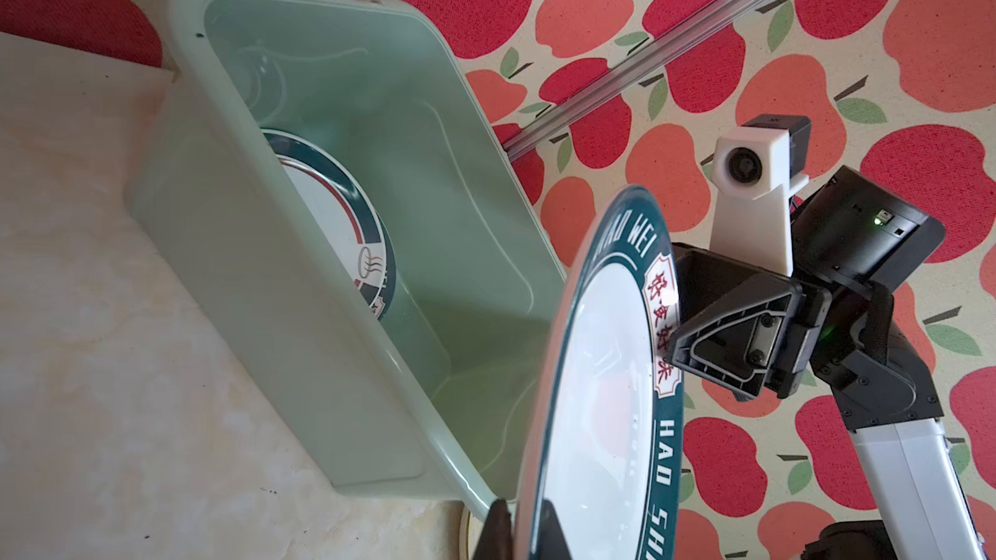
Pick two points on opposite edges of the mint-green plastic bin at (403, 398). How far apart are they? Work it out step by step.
Physical size ≈ 29.5 cm
Edge pixels: (219, 331), (491, 132)
Size in pixels = √((491 - 219)² + (331 - 132)²) = 337 px
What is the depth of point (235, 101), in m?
0.208
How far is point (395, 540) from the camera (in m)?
0.411
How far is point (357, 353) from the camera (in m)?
0.265
